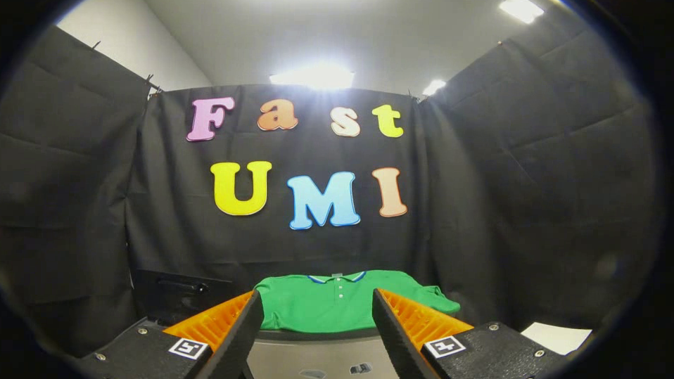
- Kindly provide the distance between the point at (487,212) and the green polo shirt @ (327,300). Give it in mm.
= 751
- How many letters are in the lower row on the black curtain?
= There are three letters in the lower row.
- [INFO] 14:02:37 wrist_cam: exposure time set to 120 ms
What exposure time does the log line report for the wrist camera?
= 120 ms
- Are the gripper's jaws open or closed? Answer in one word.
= Open
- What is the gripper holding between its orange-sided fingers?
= Nothing
